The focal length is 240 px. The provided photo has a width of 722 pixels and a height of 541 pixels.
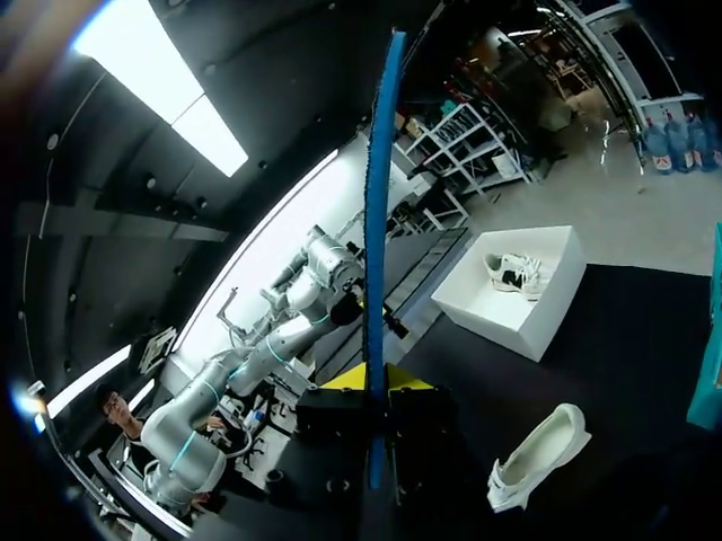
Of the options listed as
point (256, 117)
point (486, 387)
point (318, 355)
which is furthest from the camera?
point (256, 117)

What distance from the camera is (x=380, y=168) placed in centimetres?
7.3

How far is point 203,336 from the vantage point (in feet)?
13.874

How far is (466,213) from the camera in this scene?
3.539m

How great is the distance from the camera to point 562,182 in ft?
6.508

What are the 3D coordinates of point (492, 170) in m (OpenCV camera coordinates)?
(2.046, -1.910, 3.580)

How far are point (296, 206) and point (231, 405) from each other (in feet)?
15.014

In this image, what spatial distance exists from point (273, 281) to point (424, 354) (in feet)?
3.432

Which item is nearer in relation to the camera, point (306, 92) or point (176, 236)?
point (176, 236)

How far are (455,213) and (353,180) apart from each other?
2174 mm

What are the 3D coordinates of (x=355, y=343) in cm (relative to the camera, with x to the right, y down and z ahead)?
(-12.6, 37.6, 131.3)

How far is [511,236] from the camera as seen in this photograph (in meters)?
0.628

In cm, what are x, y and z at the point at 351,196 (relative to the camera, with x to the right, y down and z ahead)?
(-54.5, -165.8, 465.2)

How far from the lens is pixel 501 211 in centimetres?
277.9

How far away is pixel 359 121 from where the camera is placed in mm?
4390

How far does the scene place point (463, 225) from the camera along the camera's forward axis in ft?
11.448

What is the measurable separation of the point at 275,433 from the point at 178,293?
3.704m

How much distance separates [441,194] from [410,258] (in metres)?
2.217

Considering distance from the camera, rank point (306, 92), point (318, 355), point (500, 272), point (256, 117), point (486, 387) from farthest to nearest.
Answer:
point (306, 92) > point (256, 117) > point (318, 355) > point (500, 272) > point (486, 387)

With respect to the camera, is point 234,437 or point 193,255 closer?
point 234,437

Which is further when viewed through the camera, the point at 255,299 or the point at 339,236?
the point at 255,299

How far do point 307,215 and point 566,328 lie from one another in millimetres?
4738

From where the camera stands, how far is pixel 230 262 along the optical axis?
13.575 ft
